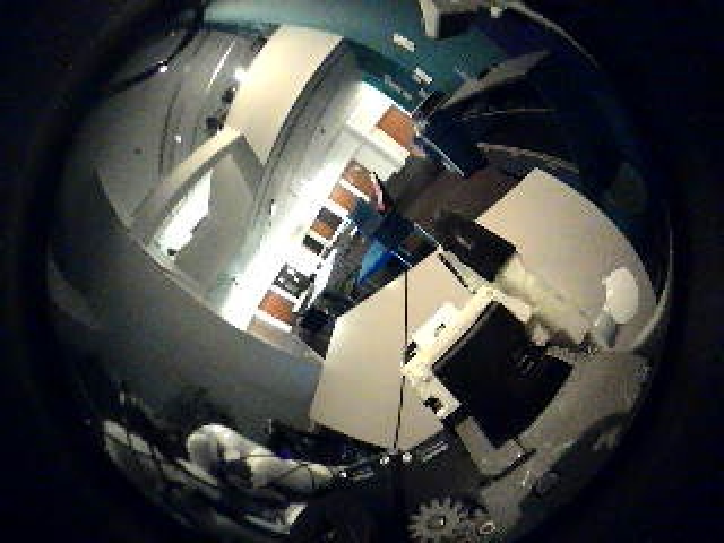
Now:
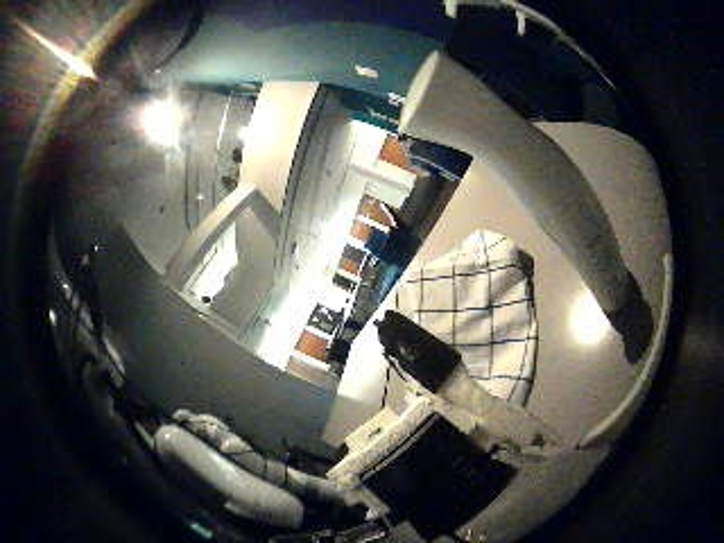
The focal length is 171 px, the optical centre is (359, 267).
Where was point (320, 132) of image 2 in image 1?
[325, 88]
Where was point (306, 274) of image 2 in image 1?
[277, 233]
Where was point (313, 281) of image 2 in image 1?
[283, 240]
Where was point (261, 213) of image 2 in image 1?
[242, 163]
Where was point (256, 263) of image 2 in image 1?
[229, 216]
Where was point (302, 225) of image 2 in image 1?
[283, 181]
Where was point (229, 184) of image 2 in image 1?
[213, 127]
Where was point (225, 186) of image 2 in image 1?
[208, 129]
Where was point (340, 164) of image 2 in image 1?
[335, 124]
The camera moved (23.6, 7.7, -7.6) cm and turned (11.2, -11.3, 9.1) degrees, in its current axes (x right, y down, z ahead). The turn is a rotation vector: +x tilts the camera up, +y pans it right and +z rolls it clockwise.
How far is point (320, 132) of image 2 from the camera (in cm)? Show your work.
In image 1: (325, 88)
Lens distortion: too large to triangulate
Depth: about 324.8 cm
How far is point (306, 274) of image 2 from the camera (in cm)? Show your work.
In image 1: (277, 233)
Lens distortion: small
Without the rotation = (277, 233) rotated by (-11.2, 11.3, -9.1) degrees = (315, 278)
Shift in x = 315 - 306 = 9 px, too small to triangulate
Depth: about 585.0 cm
